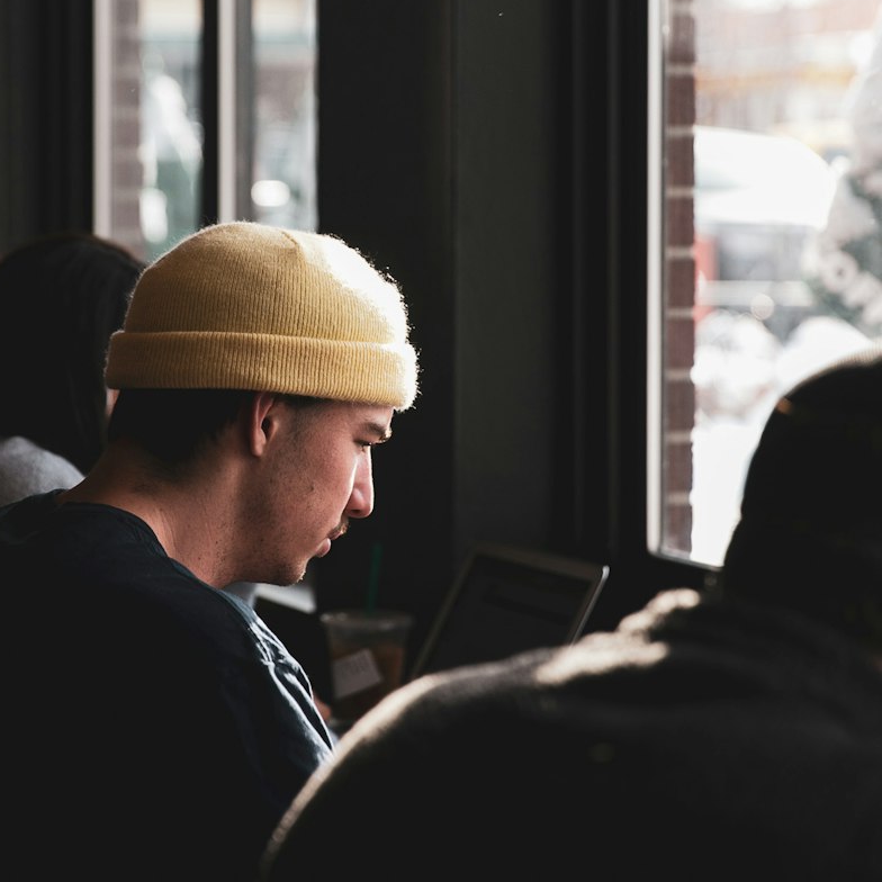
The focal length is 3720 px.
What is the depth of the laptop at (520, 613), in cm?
310.2
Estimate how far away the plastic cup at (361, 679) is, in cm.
318.1
